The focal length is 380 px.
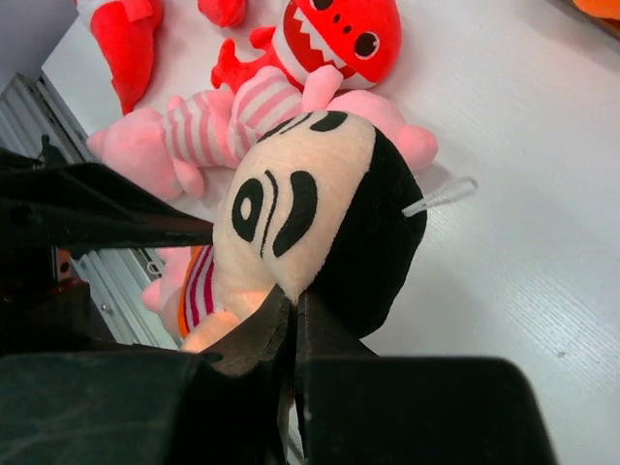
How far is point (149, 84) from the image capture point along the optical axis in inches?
21.25

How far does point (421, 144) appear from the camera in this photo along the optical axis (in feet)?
1.035

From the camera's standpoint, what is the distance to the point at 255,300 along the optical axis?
15.4 centimetres

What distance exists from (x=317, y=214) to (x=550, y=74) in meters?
0.339

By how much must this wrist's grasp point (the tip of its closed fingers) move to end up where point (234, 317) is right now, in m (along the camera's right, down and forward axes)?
(-0.028, 0.016, 0.018)

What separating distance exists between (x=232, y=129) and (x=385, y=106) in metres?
0.139

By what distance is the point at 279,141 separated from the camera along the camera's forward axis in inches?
5.67

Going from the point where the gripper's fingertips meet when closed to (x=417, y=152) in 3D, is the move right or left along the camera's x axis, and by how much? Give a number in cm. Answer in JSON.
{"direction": "right", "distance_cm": 9.2}

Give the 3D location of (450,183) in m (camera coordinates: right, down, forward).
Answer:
(0.133, -0.050, 0.365)

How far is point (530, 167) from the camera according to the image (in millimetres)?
341

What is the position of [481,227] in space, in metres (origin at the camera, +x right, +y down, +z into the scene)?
(0.156, -0.008, 0.350)

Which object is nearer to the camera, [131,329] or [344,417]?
[344,417]

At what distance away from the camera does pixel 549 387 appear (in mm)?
312

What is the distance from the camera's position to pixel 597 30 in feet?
1.105

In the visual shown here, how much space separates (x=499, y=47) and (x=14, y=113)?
755 mm

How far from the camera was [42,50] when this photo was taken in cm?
66.4

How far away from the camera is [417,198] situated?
15.3 cm

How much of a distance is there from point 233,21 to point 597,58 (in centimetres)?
37.1

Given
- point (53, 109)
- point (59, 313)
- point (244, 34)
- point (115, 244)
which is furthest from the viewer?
point (53, 109)

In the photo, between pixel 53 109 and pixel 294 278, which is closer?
pixel 294 278

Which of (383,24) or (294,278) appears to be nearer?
(294,278)

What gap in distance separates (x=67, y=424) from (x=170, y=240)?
0.147 m

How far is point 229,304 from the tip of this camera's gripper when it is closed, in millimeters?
37

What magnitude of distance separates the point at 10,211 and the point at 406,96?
14.05 inches

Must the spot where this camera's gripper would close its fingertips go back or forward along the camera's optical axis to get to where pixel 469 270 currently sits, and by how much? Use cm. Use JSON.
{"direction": "forward", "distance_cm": 19.9}

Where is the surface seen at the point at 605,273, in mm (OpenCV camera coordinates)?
(240, 31, 309)

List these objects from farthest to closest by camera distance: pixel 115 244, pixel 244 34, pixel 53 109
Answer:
pixel 53 109
pixel 244 34
pixel 115 244
